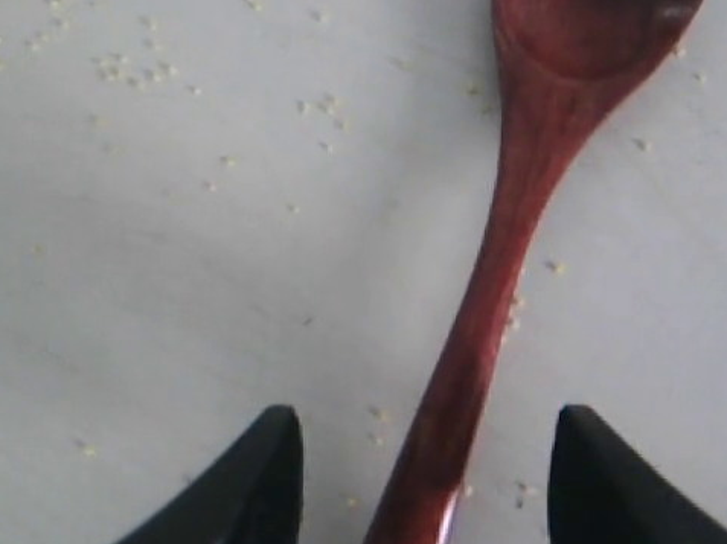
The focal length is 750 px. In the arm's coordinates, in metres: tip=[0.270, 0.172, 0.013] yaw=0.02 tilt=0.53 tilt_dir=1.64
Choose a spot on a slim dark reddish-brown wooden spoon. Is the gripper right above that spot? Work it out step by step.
Slim dark reddish-brown wooden spoon: at (596, 2)
Spot straight below the gripper: (429, 448)
Error right in the image ≈ 0.031 m
Error up in the image ≈ 0.086 m
Image right, in the arm's axes = (cos(yaw), sin(yaw)) = (cos(0.02), sin(0.02)) = (1.000, 0.020)
Image up, in the arm's axes = (-sin(yaw), cos(yaw)) = (-0.020, 1.000)
Move = error right × image right + error up × image up = 0.031 × (1.000, 0.020) + 0.086 × (-0.020, 1.000) = (0.029, 0.087) m
New position = tip + move = (0.270, 0.172) + (0.029, 0.087) = (0.299, 0.259) m
Length of the move = √(0.029² + 0.087²) = 0.092 m
Lined up (within 0.02 m)? 0.092 ≥ 0.02, so no
